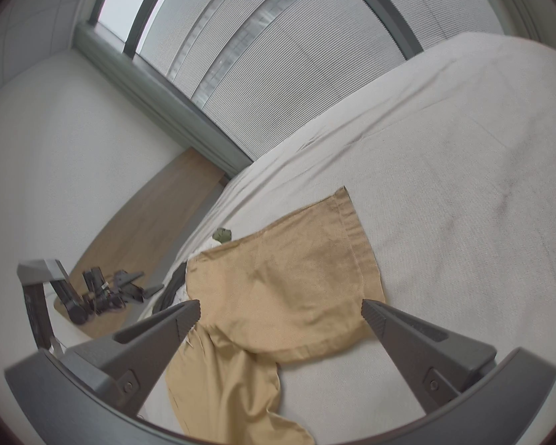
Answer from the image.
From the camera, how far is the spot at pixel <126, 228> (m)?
about 0.828 m
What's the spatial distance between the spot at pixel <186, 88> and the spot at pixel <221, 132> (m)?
about 0.494 m
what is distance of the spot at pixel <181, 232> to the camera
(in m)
about 1.071 m
